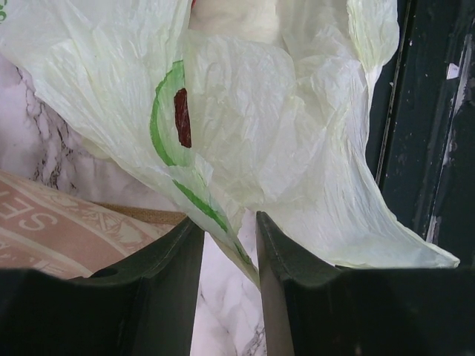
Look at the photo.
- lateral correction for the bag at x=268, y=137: right
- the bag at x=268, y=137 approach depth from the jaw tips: 9.2 cm
